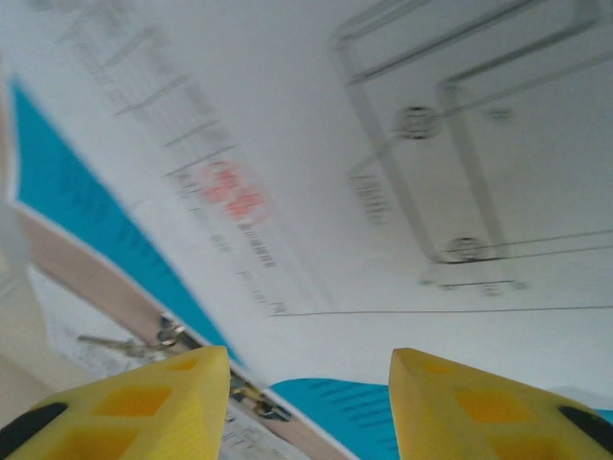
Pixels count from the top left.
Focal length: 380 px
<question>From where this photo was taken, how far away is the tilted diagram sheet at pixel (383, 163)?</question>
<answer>The depth is 9.1 cm.</answer>
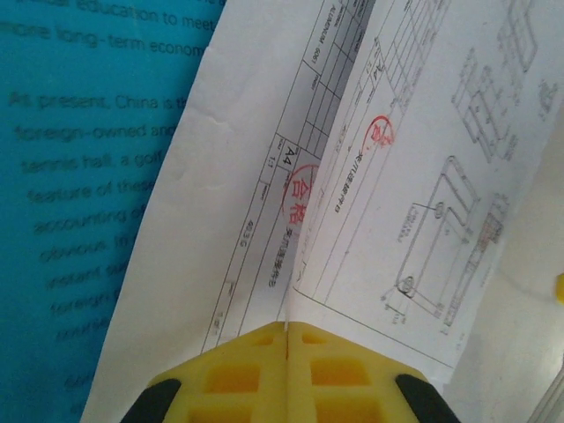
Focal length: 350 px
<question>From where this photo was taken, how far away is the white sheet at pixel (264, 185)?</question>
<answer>The depth is 10.6 cm.</answer>
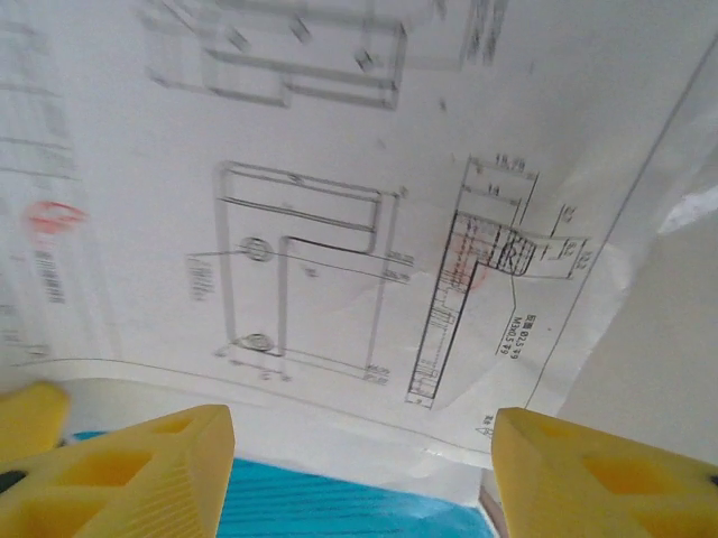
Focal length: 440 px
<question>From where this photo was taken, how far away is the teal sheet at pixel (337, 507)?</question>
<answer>The depth is 21.4 cm.</answer>
